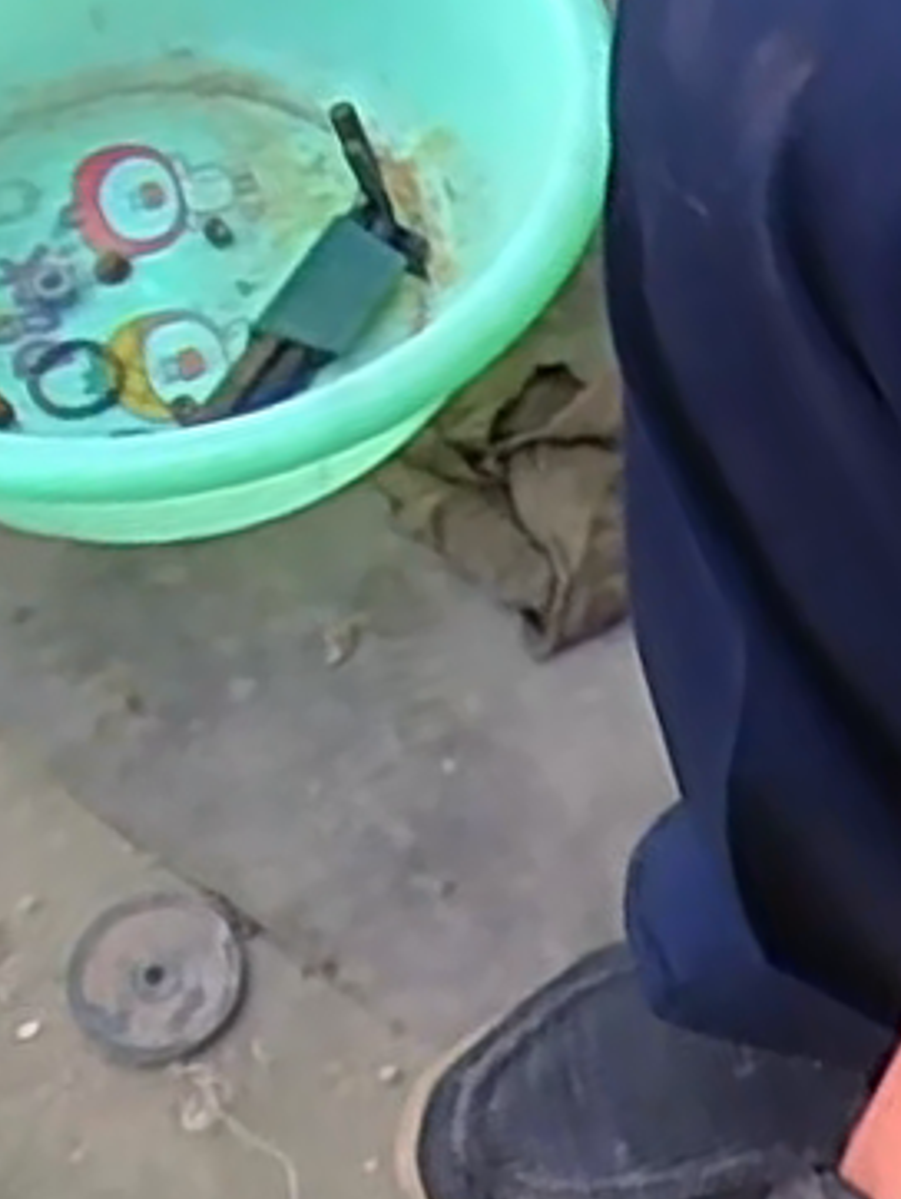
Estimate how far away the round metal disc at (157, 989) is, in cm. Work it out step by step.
Opposite edges: (64, 978), (249, 978)
Physical size: about 6.3 cm
Apparent size = 249 - 64 = 185 px
Focal length: about 2040 px
Depth = focal length * physical size / apparent size = 2040 * 6.3 / 185 = 69.5 cm
